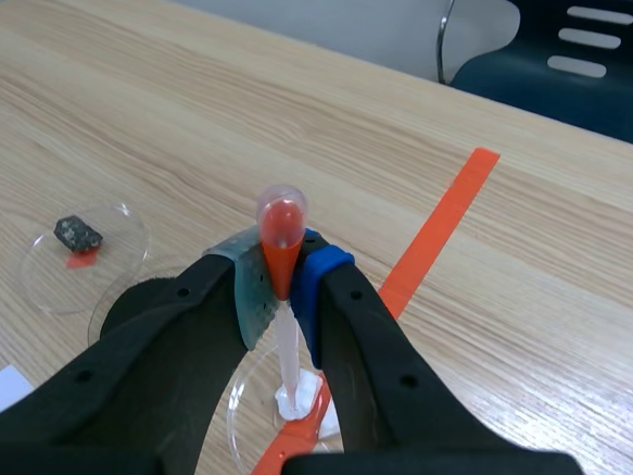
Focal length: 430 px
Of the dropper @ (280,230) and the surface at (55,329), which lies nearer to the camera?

the dropper @ (280,230)

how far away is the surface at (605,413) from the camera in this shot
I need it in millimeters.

around 218 millimeters

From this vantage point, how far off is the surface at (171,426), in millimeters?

around 76 millimeters

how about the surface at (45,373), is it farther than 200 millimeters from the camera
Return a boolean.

true

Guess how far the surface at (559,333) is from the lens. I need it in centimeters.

around 24.4 centimeters

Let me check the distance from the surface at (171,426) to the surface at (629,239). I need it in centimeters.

around 30.9 centimeters

